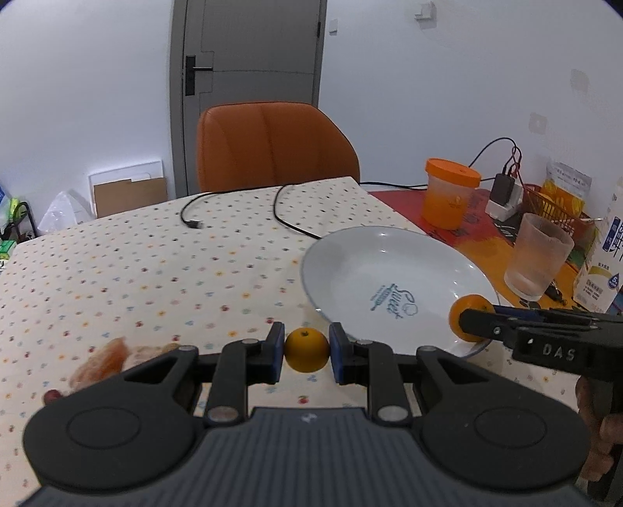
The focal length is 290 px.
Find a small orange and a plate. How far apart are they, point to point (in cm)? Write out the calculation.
Small orange: pixel (306, 349), depth ≈ 13.0 cm
Plate: pixel (392, 284), depth ≈ 31.5 cm
Difference across the image ≈ 9.6 cm
Depth difference = 31.5 - 13.0 = 18.5 cm
Straight-line distance = √(difference across the image² + depth difference²) = √(9.6² + 18.5²) = 20.8 cm
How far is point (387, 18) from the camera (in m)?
0.914
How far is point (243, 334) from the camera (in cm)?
24.7
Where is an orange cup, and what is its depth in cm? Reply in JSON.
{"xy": [453, 182], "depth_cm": 41.4}
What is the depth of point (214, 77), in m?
1.295
